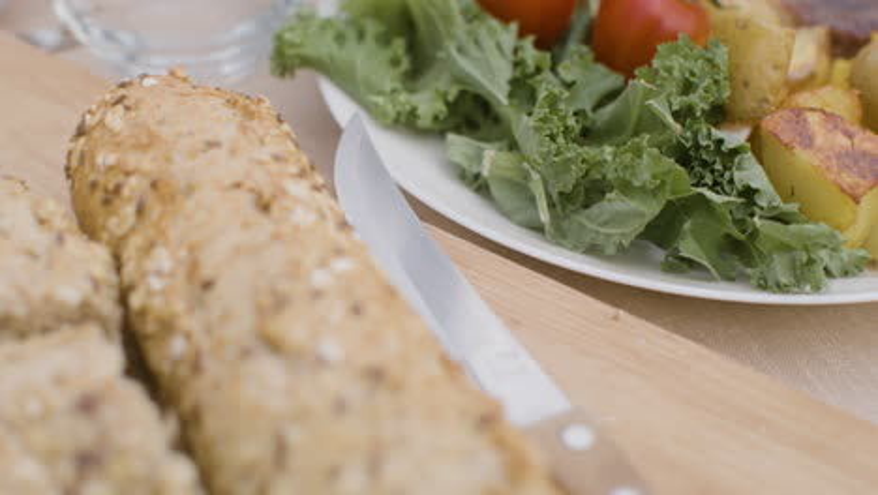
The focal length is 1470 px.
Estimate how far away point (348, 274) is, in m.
0.349
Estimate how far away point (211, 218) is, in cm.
36.1
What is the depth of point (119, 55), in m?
0.568
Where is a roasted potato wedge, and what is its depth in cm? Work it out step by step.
Location: (753, 60)
Endpoints: (745, 10), (762, 115)
Size in pixels = √((762 − 745)² + (115 − 10)²) = 106 px
Real size ≈ 3.6 cm
Depth = focal length × real size ÷ size in pixels = 1470 × 3.6 ÷ 106 = 49.9 cm
